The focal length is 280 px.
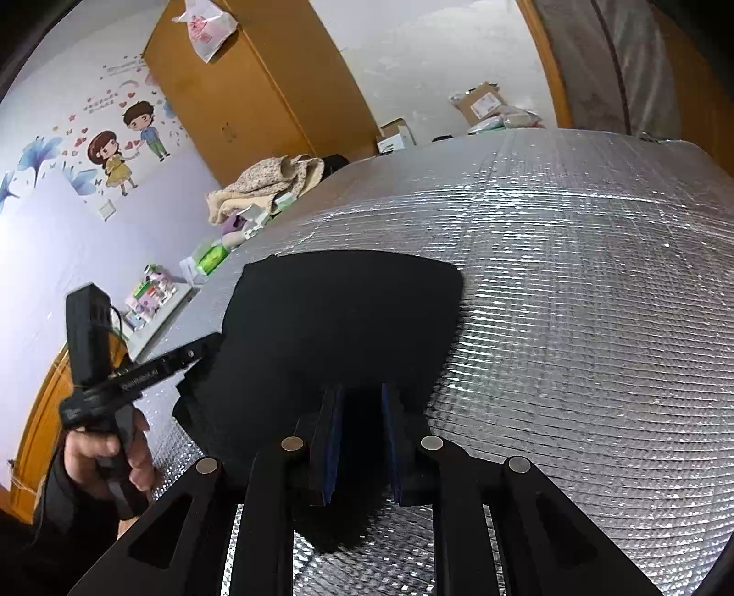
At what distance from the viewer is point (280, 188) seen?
0.86m

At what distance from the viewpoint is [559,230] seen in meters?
0.19

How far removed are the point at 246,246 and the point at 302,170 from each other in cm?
49.2

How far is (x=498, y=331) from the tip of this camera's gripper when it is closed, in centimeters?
8.7

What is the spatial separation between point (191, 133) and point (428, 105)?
1.34 m

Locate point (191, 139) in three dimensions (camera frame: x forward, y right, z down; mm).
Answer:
(1210, -1046, -1053)

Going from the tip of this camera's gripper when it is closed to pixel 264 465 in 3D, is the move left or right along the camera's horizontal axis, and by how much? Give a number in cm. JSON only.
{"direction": "left", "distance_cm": 2.9}

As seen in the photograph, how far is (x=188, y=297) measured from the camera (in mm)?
1030

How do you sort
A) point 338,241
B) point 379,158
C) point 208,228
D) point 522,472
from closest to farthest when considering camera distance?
point 522,472 < point 338,241 < point 379,158 < point 208,228

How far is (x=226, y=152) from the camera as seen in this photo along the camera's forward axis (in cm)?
120.8

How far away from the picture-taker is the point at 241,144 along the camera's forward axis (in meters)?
1.12

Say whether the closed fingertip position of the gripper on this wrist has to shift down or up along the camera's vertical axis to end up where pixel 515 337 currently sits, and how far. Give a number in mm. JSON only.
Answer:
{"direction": "up", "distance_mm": 23}

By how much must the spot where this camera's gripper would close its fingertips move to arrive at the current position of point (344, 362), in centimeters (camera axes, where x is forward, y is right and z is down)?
(4.2, -1.4, -0.7)

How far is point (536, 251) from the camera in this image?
7.27 inches

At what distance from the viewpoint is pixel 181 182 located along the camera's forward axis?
1.27m

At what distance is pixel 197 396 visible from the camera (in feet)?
0.67

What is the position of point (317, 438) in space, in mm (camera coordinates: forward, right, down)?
(80, -15, 38)

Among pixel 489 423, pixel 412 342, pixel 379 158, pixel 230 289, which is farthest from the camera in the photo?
pixel 379 158

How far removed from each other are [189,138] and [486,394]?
193.5cm

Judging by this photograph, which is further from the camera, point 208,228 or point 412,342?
point 208,228

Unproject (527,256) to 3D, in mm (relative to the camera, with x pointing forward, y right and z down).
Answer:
(186, 121, -44)

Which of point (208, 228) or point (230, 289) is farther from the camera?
point (208, 228)

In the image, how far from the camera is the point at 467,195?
286mm

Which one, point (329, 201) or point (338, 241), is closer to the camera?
point (338, 241)

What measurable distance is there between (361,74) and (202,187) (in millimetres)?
1130

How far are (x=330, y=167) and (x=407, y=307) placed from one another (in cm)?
89.0

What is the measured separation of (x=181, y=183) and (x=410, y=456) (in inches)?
71.51
